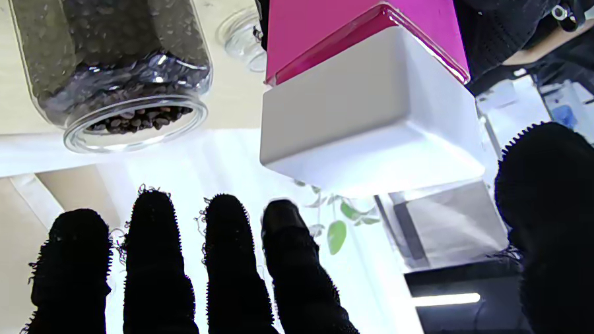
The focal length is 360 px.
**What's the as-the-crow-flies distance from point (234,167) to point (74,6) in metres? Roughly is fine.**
0.65

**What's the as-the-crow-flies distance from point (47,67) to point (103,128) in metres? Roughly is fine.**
0.05

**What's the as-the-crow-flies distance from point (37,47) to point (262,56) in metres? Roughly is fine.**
0.26

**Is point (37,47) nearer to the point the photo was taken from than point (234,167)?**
yes

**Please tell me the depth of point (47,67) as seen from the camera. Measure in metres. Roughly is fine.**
0.19

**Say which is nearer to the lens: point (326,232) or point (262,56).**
point (262,56)

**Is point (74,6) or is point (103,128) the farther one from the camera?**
point (103,128)

